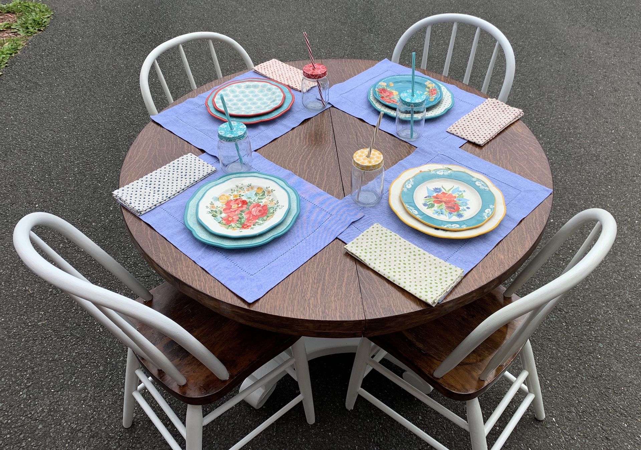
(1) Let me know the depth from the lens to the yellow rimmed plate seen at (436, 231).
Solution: It's roughly 140.9 cm from the lens.
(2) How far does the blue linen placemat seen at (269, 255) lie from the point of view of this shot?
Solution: Depth: 137.0 cm.
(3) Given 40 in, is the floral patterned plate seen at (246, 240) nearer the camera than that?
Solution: nope
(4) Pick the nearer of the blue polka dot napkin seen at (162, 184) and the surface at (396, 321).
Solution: The surface at (396, 321).
